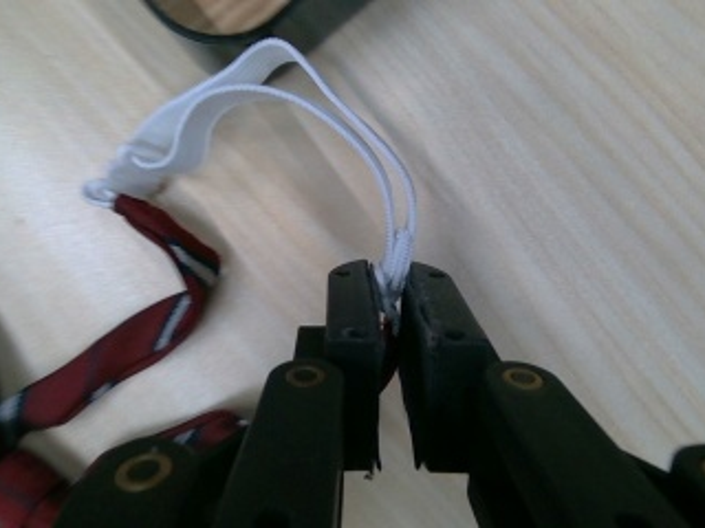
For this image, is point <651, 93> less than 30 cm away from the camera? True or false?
true
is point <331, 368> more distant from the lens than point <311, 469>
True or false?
true
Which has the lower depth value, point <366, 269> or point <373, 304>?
point <373, 304>
